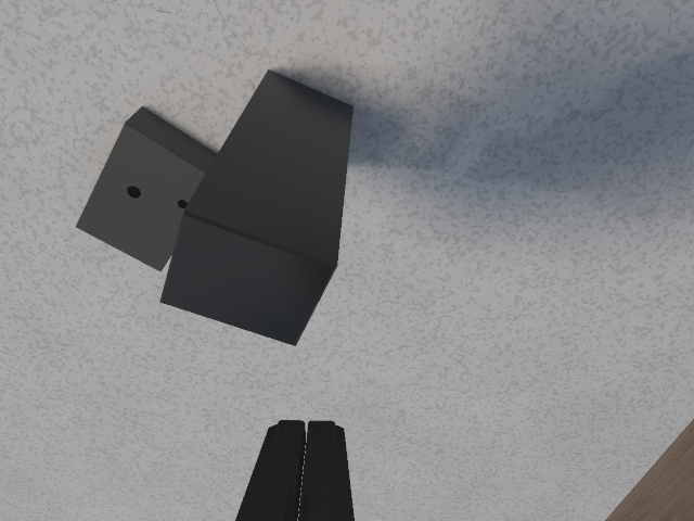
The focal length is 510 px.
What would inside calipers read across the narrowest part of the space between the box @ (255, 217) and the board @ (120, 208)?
1.7 cm
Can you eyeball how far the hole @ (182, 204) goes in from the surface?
0.6 cm
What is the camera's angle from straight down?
36 degrees
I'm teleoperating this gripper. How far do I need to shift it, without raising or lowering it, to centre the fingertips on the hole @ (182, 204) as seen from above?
6.9 cm
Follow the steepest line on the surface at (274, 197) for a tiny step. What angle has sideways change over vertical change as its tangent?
0 degrees
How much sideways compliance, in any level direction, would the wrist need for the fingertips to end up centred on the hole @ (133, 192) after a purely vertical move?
8.9 cm
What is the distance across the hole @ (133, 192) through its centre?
0.6 cm
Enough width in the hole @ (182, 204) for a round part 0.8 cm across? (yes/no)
no
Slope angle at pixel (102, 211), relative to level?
0 degrees
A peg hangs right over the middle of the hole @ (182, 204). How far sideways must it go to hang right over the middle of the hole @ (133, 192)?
2.1 cm
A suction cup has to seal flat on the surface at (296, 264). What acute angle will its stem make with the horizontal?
90 degrees
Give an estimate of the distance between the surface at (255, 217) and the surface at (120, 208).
12.9 cm
